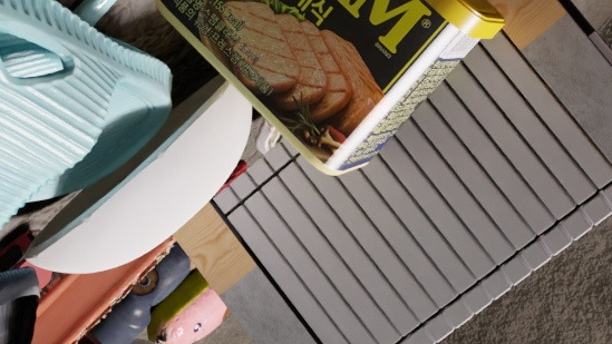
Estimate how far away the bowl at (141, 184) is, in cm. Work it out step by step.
Endpoints: (57, 273), (250, 103)
True size ≈ 13.8 cm
Size in pixels = √((250 − 57)² + (273 − 103)²) = 257 px
Focal length ≈ 1020 px
Distance from the camera = focal length × true size / size in pixels = 1020 × 13.8 / 257 = 54.8 cm
